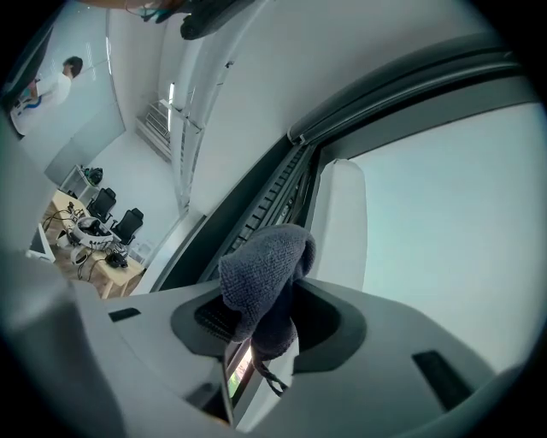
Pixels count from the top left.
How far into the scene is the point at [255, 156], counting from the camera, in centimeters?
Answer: 48.0 centimeters.
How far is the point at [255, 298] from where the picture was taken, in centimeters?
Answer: 6.4 centimeters.
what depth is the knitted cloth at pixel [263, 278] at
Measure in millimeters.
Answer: 66 millimeters.
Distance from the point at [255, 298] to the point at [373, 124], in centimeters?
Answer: 27.9 centimeters.
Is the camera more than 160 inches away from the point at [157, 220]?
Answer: No.
